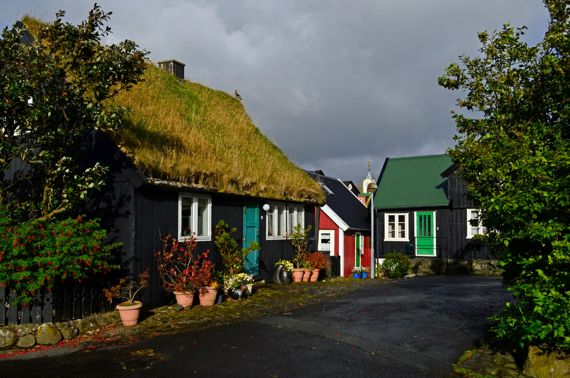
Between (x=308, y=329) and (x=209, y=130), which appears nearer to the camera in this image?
(x=308, y=329)

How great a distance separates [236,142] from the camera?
18234mm

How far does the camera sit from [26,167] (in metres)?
11.6

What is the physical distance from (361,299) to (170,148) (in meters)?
7.07

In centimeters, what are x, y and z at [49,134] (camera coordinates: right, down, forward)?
(-477, -111, 932)

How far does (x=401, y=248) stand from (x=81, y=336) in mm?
20597

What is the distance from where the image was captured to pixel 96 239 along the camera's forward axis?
9.31 metres

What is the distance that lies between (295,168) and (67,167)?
39.0 ft

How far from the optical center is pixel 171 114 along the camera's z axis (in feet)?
53.5

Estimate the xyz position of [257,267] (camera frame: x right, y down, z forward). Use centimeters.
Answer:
(-93, 266, 1562)

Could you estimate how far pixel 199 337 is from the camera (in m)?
8.37

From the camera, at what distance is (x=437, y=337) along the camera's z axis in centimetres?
854

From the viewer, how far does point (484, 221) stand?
7168 mm

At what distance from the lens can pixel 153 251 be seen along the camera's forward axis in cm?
1148

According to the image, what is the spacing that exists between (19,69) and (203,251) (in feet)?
21.4

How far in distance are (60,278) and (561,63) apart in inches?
364

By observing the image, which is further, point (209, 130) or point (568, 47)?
point (209, 130)

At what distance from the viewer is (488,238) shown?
7168mm

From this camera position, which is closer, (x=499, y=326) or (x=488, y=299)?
(x=499, y=326)

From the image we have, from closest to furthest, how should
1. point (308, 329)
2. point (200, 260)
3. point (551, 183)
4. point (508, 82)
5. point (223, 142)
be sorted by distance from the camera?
point (551, 183)
point (508, 82)
point (308, 329)
point (200, 260)
point (223, 142)

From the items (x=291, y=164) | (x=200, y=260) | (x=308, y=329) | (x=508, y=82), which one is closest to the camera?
(x=508, y=82)

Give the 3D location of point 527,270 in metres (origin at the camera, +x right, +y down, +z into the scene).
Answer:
(3.43, 1.14, 6.50)

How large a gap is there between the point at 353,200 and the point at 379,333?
22378mm
